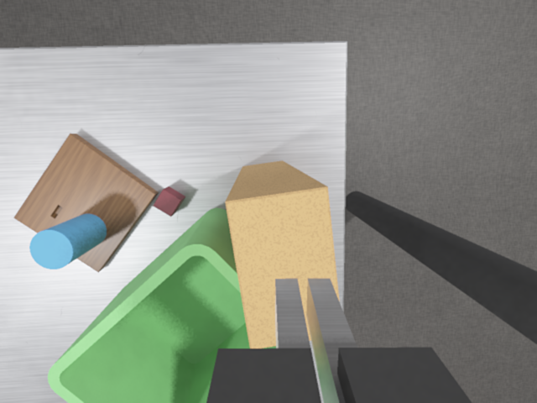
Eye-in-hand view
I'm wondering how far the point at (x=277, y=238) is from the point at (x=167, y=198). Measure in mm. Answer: 203 millimetres.
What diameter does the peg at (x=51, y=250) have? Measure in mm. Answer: 35 millimetres.
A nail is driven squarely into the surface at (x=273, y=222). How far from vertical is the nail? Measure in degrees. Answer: 0°.
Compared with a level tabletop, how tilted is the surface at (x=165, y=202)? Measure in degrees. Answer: 0°.
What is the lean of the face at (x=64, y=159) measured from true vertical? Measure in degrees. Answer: 90°.
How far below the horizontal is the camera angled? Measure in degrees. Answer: 79°.
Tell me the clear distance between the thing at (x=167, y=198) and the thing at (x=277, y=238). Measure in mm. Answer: 64 millimetres.
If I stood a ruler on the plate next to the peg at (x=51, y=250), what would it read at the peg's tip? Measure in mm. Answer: 59 millimetres.
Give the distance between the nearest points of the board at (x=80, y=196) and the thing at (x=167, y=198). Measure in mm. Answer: 5 millimetres.
